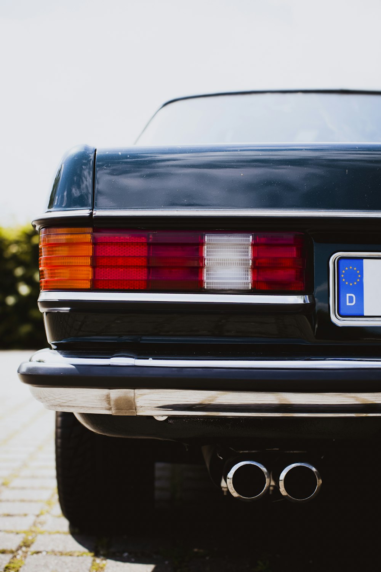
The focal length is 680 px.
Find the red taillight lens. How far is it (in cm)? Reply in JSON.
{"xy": [172, 259], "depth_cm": 124.7}
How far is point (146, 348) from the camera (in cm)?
124.2
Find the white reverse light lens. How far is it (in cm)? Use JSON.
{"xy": [227, 262], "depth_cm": 124.1}
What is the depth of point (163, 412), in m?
1.194
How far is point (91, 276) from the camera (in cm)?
126.7
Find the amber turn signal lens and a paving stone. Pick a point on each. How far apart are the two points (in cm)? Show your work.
Amber turn signal lens: at (66, 258), depth: about 128.4 cm
Paving stone: at (64, 543), depth: about 160.7 cm
Offset across the image: about 66.3 cm
Depth offset = 160.7 - 128.4 = 32.3 cm
Straight-line distance = sqrt(offset across the image^2 + depth offset^2) = sqrt(66.3^2 + 32.3^2) = 73.7 cm
